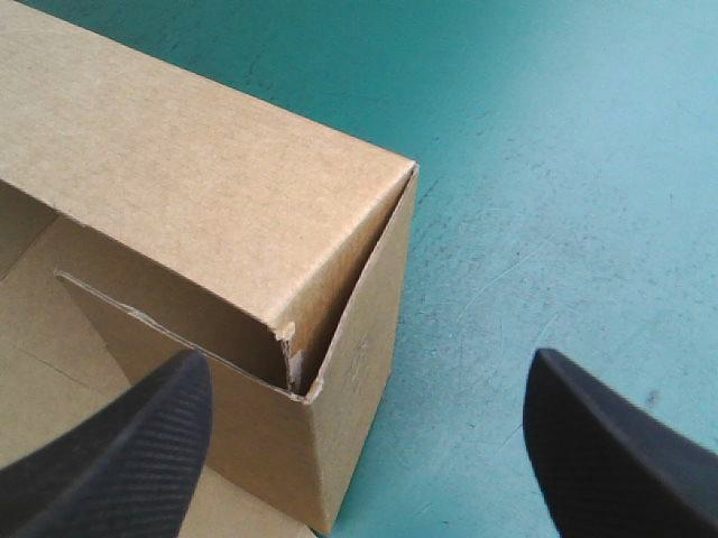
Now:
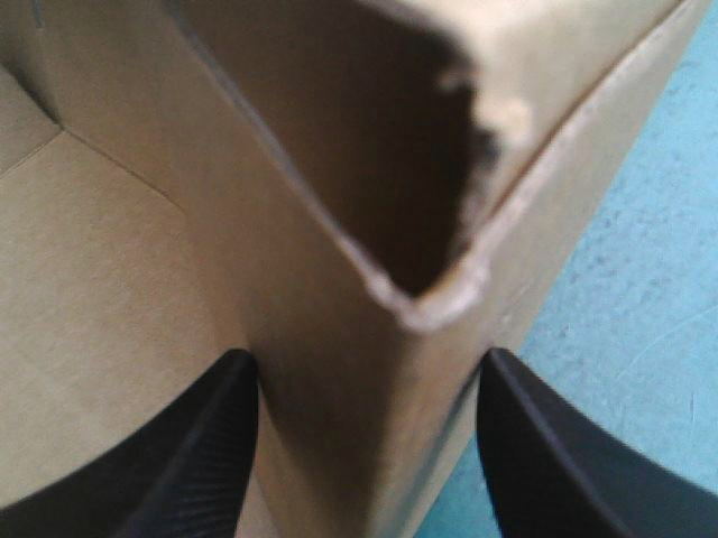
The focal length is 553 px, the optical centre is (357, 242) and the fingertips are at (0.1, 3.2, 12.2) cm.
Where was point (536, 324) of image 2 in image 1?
[406, 295]
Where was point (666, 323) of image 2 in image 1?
[484, 282]
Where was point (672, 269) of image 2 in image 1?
[485, 249]
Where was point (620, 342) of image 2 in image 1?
[457, 298]
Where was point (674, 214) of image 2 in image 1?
[484, 214]
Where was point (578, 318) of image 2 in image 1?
[431, 288]
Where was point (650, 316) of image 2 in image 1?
[473, 279]
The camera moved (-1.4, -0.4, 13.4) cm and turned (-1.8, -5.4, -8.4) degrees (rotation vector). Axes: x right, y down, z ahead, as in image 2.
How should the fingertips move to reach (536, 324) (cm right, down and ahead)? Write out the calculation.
In image 1: (406, 295)
Lens distortion: small
With the camera's turn undone = (406, 295) rotated by (1.8, 5.4, 8.4) degrees = (452, 289)
Shift in x = 452 − 536 = -84 px
Pixels from centre = 452 − 357 = 95 px
Depth = (focal length × move right − pixels from centre × move ahead) ÷ shift = (553 × (-1.4) − 95 × 13.4) ÷ (-84) = (-774.2 − 1273) ÷ (-84) = -2047.2 ÷ (-84) = 24.4 cm
Right of the camera = (x − centre x) × depth ÷ focal length = (536 − 357) × 24.4 ÷ 553 = 7.9 cm
Down from the camera = (y − centre y) × depth ÷ focal length = (324 − 242) × 24.4 ÷ 553 = 3.6 cm
Offset = (right, down, depth) − fingertips = (7.9, 3.6, 24.4) − (0.1, 3.2, 12.2) = (7.8, 0.4, 12.2) cm
Between the fingers? no
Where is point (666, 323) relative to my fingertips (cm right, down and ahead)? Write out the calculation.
In image 1: (484, 282)
Lens distortion: small
With the camera's turn undone = (484, 282) rotated by (1.8, 5.4, 8.4) degrees = (534, 288)
Shift in x = 534 − 666 = -132 px
Pixels from centre = 534 − 357 = 177 px
Depth = (focal length × move right − pixels from centre × move ahead) ÷ shift = (553 × (-1.4) − 177 × 13.4) ÷ (-132) = (-774.2 − 2371.8) ÷ (-132) = -3146 ÷ (-132) = 23.8 cm
Right of the camera ≈ 13.1 cm
Down from the camera ≈ 3.4 cm
Offset = (right, down, depth) − fingertips = (13.1, 3.4, 23.8) − (0.1, 3.2, 12.2) = (13.0, 0.2, 11.6) cm
Between the fingers? no
